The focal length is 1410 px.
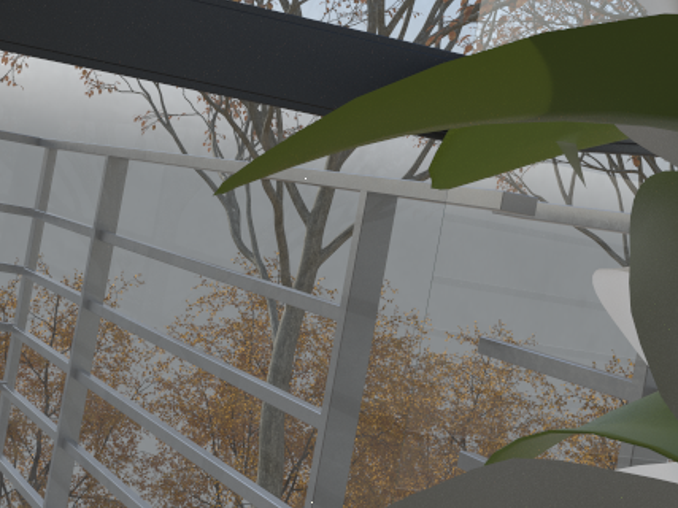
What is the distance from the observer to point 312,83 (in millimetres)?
1420

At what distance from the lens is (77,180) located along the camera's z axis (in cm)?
376

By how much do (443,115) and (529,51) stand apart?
0.02 m

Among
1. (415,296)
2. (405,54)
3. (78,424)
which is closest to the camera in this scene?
(405,54)

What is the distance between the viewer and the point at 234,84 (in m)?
1.38

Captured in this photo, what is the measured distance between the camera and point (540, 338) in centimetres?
377

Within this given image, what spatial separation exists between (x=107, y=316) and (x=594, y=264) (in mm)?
3617

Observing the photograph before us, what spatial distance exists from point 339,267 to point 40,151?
38.1 inches

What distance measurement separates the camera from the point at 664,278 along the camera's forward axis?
8.6 inches

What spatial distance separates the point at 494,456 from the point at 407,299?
12.6ft

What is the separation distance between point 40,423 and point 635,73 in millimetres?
7084

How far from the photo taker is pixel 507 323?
12.7ft

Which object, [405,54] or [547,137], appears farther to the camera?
[405,54]

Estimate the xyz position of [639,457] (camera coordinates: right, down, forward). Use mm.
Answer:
(1182, 805, 5815)

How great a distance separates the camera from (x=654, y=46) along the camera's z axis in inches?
8.3

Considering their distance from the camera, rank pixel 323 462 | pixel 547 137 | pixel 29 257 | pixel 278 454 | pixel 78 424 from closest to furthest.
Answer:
pixel 547 137, pixel 323 462, pixel 78 424, pixel 29 257, pixel 278 454

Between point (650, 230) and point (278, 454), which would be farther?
point (278, 454)

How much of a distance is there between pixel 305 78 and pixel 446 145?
3.44 feet

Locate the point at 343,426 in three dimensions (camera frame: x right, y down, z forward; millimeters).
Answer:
(16, 780, 6496)

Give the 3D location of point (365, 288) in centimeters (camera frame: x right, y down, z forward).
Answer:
(12, 16, 678)

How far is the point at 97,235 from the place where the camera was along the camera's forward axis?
707cm

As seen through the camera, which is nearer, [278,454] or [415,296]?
[415,296]

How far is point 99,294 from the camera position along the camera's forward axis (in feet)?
23.1
